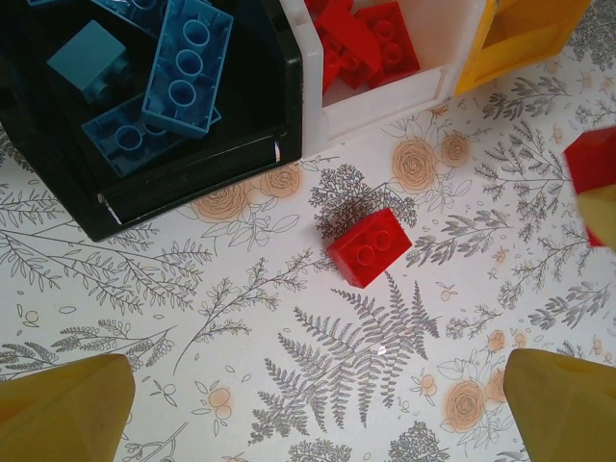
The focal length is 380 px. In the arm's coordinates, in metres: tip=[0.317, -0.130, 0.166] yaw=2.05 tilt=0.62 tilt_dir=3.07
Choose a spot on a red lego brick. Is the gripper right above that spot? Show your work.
Red lego brick: pixel (375, 243)
Going straight down, the gripper lands at: (231, 302)
Offset right in the picture ≈ 0.091 m
Offset up in the picture ≈ 0.037 m
Picture right, in the arm's axes = (cos(yaw), sin(yaw)) = (cos(2.05), sin(2.05)) = (-0.461, 0.887)
Picture up, in the arm's axes = (-sin(yaw), cos(yaw)) = (-0.887, -0.461)
Move = offset right × picture right + offset up × picture up = 0.091 × (-0.461, 0.887) + 0.037 × (-0.887, -0.461) = (-0.075, 0.064) m
Goal = tip + move = (0.317, -0.130) + (-0.075, 0.064) = (0.242, -0.066) m
Distance to move = √((-0.075)² + 0.064²) = 0.099 m
Lined up (within 0.02 m)? 0.099 ≥ 0.02, so no
